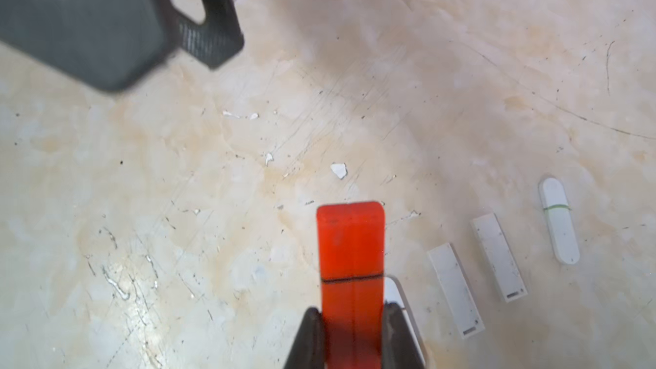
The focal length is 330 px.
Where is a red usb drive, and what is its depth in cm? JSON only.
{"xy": [350, 260], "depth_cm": 8.4}
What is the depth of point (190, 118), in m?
0.263
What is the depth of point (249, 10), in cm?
30.5
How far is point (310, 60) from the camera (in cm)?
29.2
